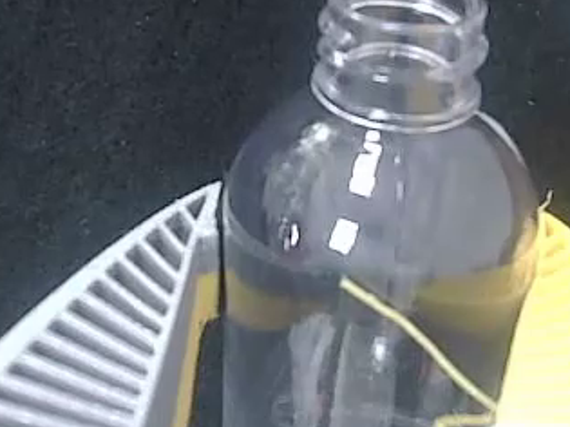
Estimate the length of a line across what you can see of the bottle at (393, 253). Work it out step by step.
Actual size ~ 4.1 cm
Edge pixels: (223, 253), (531, 253)
Size in pixels = 531 - 223 = 308 px
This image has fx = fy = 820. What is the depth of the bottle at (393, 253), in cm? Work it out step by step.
Distance = focal length * actual size / size in pixels = 820 * 4.1 / 308 = 10.9 cm
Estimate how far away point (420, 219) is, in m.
0.100
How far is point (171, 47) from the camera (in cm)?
19.7
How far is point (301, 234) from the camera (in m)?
0.102
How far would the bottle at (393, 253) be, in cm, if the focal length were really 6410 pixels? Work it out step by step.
Distance = focal length * actual size / size in pixels = 6410 * 4.1 / 308 = 85.3 cm
